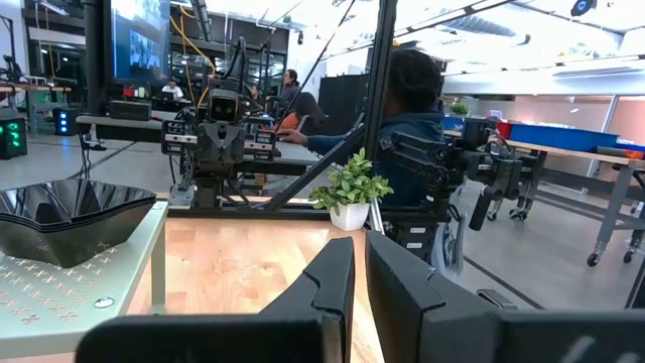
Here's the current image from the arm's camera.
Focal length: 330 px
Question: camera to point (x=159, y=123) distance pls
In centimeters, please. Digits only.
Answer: 102.8

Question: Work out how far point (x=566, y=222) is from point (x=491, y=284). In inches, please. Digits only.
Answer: 98.0

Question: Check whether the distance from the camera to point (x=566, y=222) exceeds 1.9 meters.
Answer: Yes

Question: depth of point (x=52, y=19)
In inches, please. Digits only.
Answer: 174.2

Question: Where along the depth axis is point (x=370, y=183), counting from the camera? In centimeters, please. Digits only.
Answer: 73.0

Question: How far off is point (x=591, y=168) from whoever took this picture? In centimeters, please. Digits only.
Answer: 379.0

